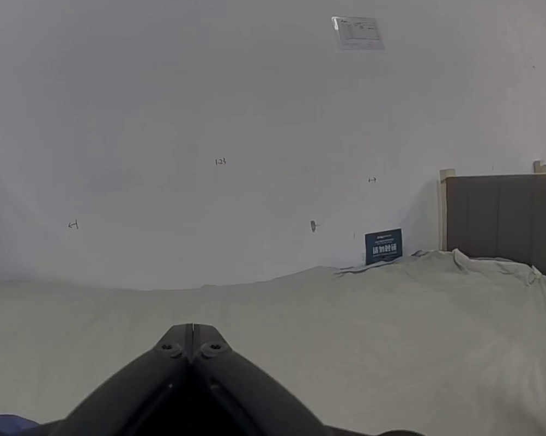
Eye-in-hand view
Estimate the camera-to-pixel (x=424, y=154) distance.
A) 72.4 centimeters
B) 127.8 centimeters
B) 127.8 centimeters
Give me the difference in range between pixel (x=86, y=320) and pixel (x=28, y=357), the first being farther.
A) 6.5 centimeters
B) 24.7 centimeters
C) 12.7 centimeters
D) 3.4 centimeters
B) 24.7 centimeters
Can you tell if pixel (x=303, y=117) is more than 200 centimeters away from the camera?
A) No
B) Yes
A) No
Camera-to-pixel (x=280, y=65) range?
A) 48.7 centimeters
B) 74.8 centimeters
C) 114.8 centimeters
C) 114.8 centimeters
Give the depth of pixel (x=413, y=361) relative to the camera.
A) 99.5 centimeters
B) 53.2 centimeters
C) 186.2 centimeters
B) 53.2 centimeters
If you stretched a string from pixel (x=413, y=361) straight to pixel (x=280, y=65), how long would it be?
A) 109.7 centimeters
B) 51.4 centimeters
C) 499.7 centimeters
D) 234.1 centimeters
A) 109.7 centimeters
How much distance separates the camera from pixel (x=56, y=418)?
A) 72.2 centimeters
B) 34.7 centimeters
B) 34.7 centimeters
